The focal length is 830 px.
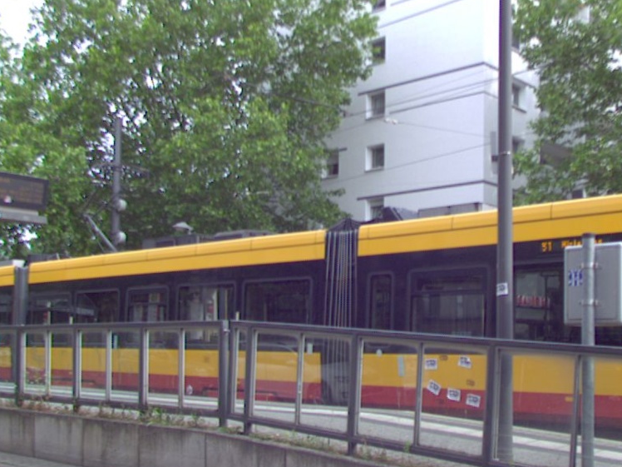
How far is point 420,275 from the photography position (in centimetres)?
1289

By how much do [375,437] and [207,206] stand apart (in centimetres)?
3644

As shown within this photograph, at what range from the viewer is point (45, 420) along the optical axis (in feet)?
29.5

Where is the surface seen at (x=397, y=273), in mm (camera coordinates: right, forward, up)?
(1395, 13353, -621)

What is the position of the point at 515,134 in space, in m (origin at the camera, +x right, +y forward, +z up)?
(1.42, 5.79, 0.66)

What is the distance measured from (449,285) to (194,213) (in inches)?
901

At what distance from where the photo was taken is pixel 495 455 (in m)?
6.09

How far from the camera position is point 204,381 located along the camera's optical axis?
53.4ft

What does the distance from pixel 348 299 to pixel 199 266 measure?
4.01m

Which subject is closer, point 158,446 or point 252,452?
point 252,452

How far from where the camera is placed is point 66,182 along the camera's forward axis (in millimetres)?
36114

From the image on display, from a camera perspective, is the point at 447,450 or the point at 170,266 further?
the point at 170,266

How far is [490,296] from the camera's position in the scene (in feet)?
39.8

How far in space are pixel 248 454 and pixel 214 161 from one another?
99.5ft

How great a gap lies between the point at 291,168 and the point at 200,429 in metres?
28.8

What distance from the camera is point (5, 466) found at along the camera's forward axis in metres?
8.76

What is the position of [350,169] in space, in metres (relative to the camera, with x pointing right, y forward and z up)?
(2.18, 45.34, 3.31)

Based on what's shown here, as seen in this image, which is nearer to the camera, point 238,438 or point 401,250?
point 238,438

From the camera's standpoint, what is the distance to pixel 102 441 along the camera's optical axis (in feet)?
26.9

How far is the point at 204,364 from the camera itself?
53.4 ft

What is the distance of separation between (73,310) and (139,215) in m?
20.3

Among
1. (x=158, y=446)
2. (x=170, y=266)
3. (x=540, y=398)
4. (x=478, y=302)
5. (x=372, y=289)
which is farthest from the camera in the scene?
(x=170, y=266)

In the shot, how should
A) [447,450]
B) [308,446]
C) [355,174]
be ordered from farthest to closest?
1. [355,174]
2. [308,446]
3. [447,450]
